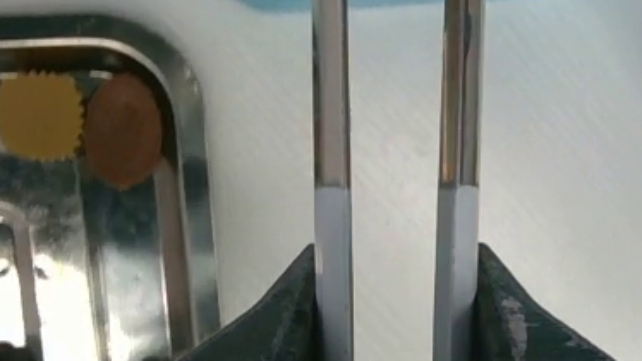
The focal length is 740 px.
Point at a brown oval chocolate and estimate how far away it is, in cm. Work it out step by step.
Pixel: (121, 121)
Edge pixels: (123, 74), (123, 188)
Span in pixels = 188 - 74 = 114 px
True span ≈ 3.8 cm
Depth = focal length × true span / span in pixels = 740 × 3.8 / 114 = 24.7 cm
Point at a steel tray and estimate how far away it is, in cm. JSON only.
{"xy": [14, 253], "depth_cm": 25.6}
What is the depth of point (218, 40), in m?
0.27
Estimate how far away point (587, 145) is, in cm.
31.6
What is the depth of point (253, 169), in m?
0.28
